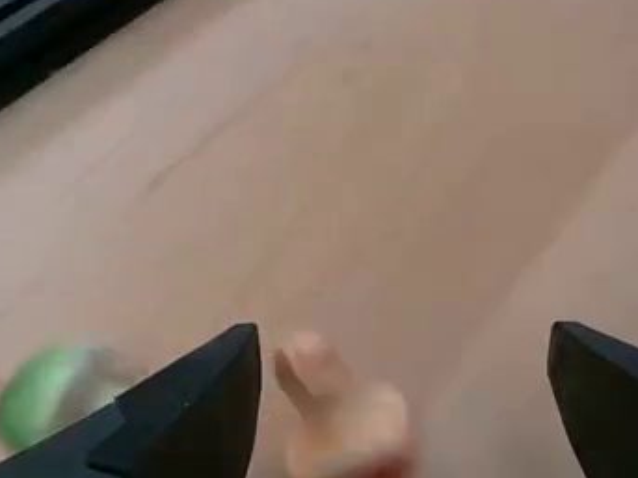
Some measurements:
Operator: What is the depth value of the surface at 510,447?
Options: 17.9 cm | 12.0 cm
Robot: 12.0 cm
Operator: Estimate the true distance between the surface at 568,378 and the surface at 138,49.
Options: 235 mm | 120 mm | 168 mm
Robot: 168 mm
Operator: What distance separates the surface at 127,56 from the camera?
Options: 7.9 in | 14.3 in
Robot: 7.9 in
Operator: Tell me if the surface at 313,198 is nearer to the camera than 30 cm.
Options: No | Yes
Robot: Yes
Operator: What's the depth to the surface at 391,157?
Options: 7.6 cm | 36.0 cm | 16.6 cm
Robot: 16.6 cm
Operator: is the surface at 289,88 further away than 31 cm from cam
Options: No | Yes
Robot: No
